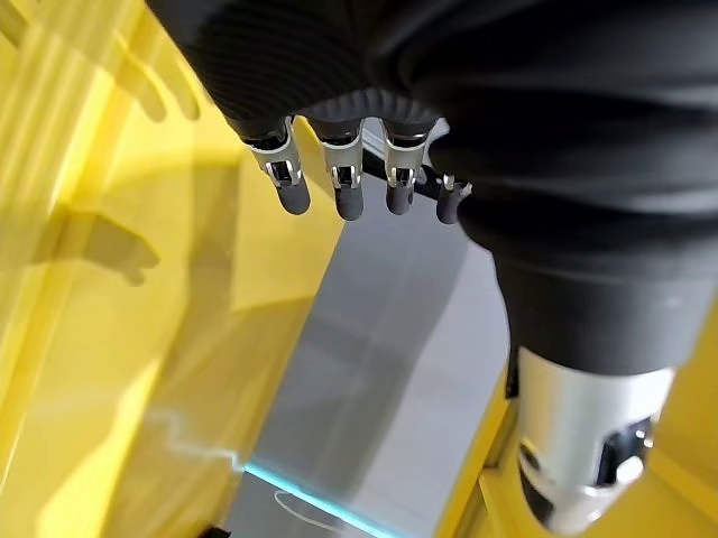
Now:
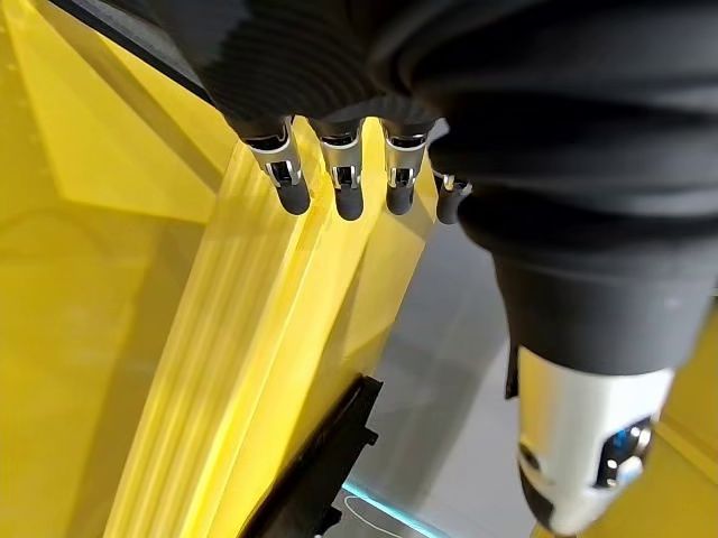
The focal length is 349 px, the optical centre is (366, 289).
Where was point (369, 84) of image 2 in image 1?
on the gripper
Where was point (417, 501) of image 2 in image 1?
[351, 492]
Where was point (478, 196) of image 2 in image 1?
on the gripper
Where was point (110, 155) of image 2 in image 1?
out of view
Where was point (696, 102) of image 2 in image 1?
on the gripper
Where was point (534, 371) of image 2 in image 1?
on the gripper
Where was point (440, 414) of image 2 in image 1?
[373, 401]
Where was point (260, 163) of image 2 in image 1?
on the gripper
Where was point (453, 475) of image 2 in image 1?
[387, 465]
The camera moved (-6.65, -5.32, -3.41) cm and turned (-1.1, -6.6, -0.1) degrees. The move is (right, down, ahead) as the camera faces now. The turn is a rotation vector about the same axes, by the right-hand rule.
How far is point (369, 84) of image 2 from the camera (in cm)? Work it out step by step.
Same point in image 1: it moves with the camera, so can't triangulate
Depth ≈ 7.7 cm
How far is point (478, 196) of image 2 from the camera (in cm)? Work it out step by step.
Same point in image 1: it moves with the camera, so can't triangulate
Depth ≈ 6.2 cm
